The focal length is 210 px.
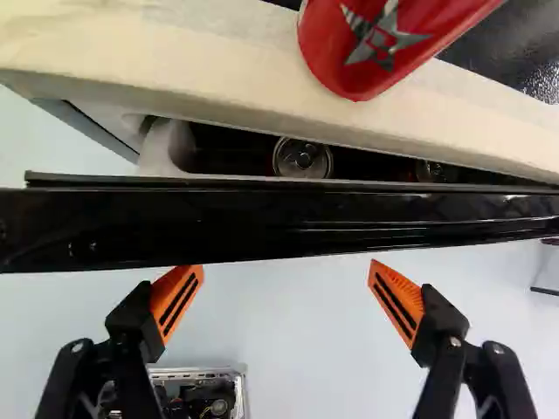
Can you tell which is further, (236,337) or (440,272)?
(440,272)

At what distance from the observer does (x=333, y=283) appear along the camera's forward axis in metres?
0.971

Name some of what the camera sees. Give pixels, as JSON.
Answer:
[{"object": "grey star", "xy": [367, 44]}, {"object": "glossy black door", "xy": [263, 226]}]

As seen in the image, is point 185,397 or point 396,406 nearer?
point 185,397

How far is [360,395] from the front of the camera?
988mm

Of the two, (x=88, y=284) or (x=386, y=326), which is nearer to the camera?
(x=88, y=284)

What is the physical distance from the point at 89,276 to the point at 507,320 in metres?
2.222

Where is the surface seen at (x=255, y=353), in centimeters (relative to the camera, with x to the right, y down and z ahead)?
(-13.1, 56.2, 87.0)

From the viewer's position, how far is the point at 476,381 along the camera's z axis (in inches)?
3.93

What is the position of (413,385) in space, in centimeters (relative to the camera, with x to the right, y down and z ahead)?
(66.3, 87.2, 107.0)

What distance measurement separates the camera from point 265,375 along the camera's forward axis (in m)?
0.876

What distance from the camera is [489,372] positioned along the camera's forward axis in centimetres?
9.3

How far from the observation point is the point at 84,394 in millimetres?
93

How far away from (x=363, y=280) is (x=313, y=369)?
0.462 metres

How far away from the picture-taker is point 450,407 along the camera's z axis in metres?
0.076

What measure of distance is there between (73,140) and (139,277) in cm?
54.0

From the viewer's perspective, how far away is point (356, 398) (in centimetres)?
98.3
